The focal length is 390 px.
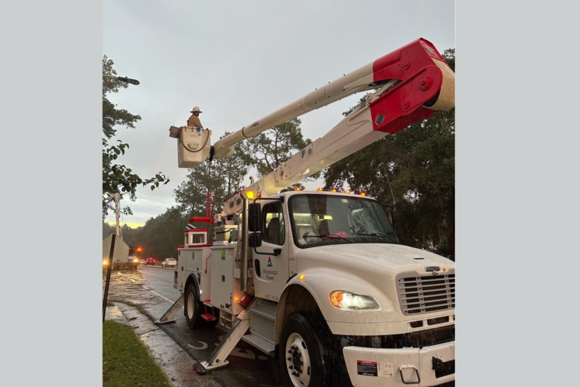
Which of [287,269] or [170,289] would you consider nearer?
[287,269]

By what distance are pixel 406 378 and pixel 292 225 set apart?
6.40 feet

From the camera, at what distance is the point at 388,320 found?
3.06 metres

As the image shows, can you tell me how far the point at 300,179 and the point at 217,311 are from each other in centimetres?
273

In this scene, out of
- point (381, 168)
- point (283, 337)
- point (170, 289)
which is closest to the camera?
point (283, 337)

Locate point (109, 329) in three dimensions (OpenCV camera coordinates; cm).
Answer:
(-222, 168, 470)

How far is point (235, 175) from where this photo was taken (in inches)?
262

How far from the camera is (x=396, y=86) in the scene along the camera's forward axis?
394cm

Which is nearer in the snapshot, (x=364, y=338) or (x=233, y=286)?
(x=364, y=338)

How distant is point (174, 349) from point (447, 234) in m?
4.14

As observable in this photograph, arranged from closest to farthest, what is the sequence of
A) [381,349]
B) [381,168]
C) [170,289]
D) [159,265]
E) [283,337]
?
[381,349]
[283,337]
[159,265]
[381,168]
[170,289]

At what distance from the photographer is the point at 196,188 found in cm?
515

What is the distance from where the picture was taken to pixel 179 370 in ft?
14.8

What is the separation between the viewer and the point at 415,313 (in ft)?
10.4

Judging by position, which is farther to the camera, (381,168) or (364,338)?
(381,168)

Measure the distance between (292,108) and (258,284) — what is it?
237 cm

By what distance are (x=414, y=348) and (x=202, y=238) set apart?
5.09 m

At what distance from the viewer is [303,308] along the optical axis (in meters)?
3.93

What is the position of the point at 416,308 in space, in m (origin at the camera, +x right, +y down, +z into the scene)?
(1.02, 0.93, 3.17)

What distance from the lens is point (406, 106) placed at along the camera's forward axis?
3.84m

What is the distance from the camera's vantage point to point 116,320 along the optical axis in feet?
22.3

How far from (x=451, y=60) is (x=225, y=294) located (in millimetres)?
3918

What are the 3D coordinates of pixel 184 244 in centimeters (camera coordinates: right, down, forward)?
(-195, 95, 709)
